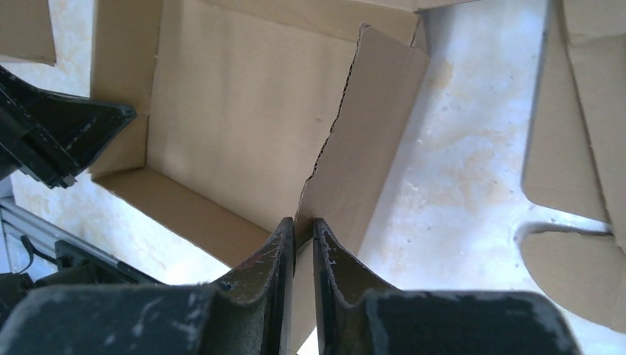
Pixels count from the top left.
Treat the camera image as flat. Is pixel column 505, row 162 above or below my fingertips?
Above.
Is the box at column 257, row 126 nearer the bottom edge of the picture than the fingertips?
No.
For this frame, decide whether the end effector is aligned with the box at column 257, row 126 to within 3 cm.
No.
